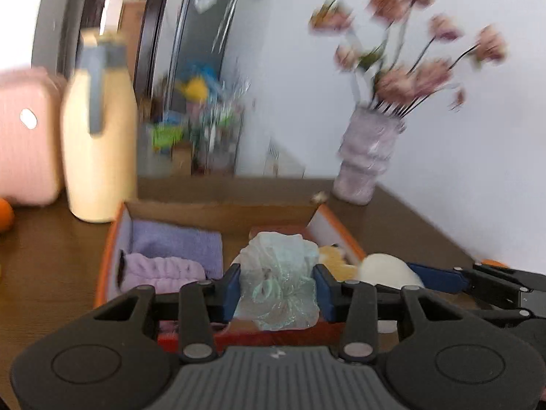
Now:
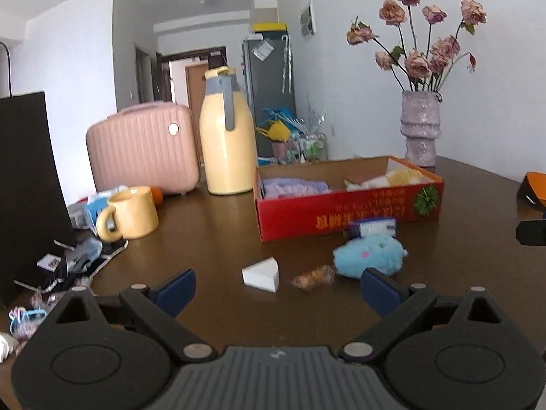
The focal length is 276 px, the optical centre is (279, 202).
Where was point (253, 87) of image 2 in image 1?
[182, 37]
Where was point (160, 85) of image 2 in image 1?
[89, 18]
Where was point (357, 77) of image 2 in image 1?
[298, 57]
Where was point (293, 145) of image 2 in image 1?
[208, 111]
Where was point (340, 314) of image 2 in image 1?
out of view
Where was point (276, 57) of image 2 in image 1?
[215, 12]
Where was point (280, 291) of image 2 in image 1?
out of view
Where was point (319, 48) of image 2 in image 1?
[265, 13]
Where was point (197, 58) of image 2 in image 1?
out of view
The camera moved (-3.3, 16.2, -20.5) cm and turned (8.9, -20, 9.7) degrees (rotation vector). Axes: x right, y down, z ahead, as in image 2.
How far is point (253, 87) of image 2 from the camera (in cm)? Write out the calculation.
Match in image 1: (182, 37)
Lens distortion: too large to triangulate
Depth ~ 306.5 cm
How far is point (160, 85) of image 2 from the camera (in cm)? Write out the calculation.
Match in image 1: (89, 18)
Lens distortion: too large to triangulate
Depth ~ 386.0 cm
